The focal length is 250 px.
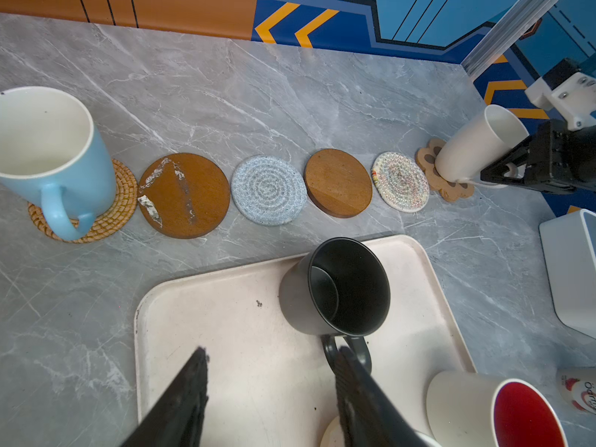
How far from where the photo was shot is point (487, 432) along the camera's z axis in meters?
0.245

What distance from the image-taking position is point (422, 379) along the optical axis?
1.066ft

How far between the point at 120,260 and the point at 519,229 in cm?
64.0

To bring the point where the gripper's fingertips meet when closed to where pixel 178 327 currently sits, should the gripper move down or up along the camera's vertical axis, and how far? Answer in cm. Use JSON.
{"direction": "down", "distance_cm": 5.2}

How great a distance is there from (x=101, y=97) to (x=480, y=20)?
0.795m

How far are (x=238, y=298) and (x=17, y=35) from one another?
0.461 meters

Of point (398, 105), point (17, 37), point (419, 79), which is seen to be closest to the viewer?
point (17, 37)

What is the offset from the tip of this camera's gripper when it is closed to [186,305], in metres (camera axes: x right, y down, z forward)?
(-0.112, 0.034, 0.167)

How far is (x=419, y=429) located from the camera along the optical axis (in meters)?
0.302

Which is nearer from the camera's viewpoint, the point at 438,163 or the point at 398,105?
the point at 438,163

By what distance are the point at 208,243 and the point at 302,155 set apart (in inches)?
7.74

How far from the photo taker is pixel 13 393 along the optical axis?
19.4cm

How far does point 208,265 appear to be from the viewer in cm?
28.8

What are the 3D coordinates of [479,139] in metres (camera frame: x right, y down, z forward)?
(0.260, -0.114, 0.391)

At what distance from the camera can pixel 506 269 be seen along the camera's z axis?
1.467 feet

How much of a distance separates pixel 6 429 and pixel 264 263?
0.257 metres

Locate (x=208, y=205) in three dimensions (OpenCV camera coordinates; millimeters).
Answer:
(-114, -22, 302)

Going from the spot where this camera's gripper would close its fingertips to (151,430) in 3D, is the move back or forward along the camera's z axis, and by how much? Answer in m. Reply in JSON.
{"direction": "back", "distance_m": 0.037}

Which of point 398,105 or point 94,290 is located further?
point 398,105

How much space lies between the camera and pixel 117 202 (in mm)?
272

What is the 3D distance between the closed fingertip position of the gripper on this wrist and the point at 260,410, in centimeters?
20.6

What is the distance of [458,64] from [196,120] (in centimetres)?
67.6

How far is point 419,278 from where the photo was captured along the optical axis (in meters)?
0.379

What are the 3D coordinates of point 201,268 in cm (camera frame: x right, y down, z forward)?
(-11.5, 4.8, 28.4)

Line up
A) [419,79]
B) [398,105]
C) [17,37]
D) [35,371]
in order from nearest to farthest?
[35,371], [17,37], [398,105], [419,79]

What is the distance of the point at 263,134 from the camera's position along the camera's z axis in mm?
385

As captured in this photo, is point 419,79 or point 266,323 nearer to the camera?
point 266,323
